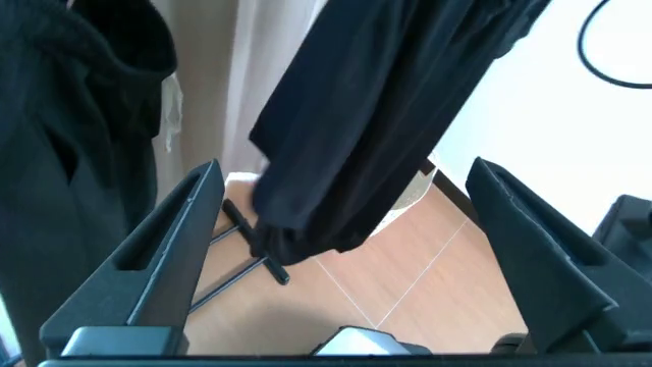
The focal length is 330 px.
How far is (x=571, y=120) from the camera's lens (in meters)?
1.18

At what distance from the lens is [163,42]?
0.33 metres

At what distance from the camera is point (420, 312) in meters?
1.32

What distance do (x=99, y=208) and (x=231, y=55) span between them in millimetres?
599

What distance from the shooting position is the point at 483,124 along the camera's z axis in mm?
1424

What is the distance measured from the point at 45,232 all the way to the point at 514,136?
1.51 metres

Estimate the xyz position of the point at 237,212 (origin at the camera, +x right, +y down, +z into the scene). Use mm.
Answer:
(-334, 117, 1305)

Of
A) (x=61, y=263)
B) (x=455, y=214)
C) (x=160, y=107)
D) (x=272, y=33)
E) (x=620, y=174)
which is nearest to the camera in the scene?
(x=61, y=263)

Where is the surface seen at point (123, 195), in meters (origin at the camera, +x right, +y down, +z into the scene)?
(-0.250, 0.016, 0.414)

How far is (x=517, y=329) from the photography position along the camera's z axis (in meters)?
1.39

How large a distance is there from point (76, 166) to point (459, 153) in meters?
1.56

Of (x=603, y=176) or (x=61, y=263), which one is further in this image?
(x=603, y=176)

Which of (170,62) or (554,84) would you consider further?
(554,84)

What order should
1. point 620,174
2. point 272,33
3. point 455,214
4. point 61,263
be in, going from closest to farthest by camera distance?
point 61,263
point 272,33
point 620,174
point 455,214

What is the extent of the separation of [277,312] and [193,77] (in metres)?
0.81

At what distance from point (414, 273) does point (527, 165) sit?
0.65 metres

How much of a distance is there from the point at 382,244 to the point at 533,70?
2.903 feet

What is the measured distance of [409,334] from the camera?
4.108ft

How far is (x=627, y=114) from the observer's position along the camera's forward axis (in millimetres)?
1062

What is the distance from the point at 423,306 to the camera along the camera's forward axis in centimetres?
134.2

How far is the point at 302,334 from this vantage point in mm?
1142

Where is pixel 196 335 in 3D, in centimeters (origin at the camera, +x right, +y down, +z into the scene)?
(-40.1, 48.5, 104.0)

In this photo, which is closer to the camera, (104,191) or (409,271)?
(104,191)
